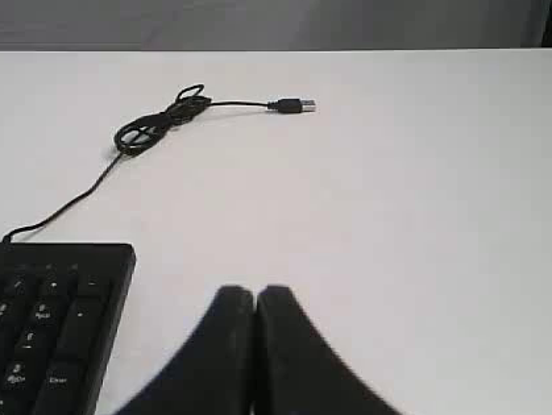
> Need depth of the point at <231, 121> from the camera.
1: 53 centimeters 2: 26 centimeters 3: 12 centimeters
1
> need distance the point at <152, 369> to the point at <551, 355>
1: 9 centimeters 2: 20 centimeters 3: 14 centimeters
2
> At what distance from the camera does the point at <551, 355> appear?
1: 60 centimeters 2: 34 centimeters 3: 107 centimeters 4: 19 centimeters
2
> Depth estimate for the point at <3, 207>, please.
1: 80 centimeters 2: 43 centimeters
2
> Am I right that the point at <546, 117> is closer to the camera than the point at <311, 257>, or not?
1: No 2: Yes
1
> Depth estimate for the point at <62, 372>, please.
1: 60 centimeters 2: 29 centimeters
2
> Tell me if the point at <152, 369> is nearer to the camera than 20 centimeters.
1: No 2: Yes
1
